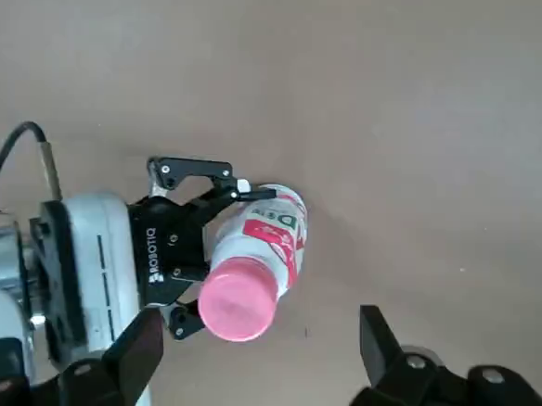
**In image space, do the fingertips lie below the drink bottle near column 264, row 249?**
Yes.

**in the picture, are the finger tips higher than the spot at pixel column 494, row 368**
Yes.

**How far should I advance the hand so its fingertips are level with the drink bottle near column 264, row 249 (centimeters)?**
Something like 5.3 centimeters.

